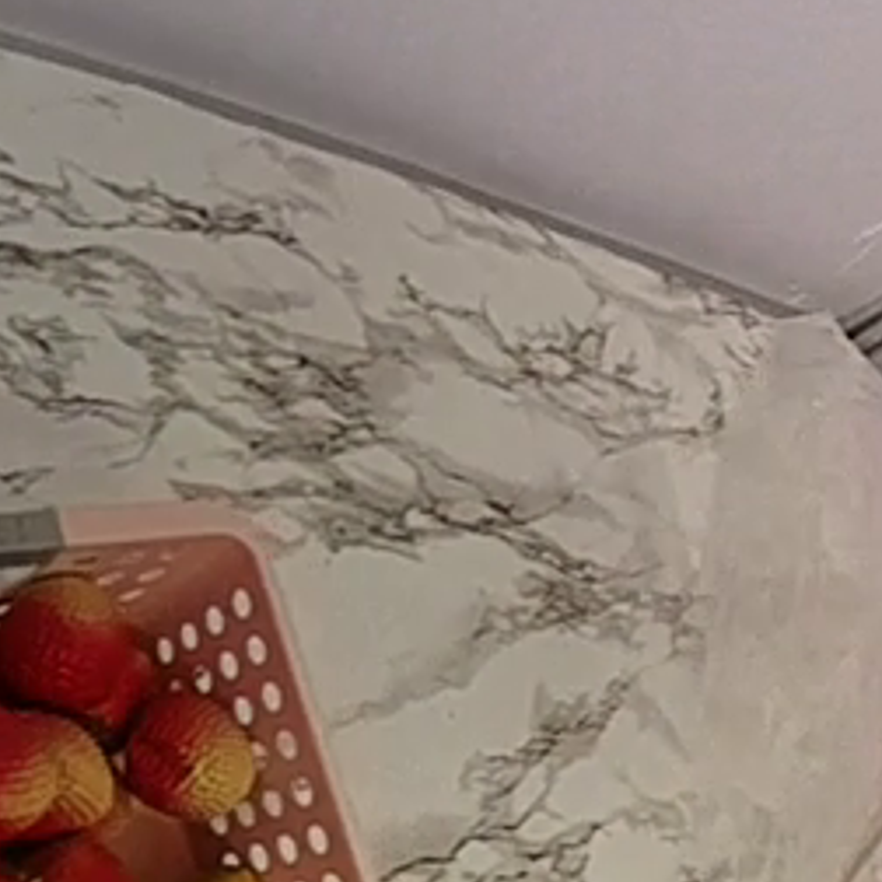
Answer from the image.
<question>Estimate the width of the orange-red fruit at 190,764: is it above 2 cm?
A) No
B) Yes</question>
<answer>B</answer>
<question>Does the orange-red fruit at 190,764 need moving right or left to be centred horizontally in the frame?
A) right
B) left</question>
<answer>A</answer>
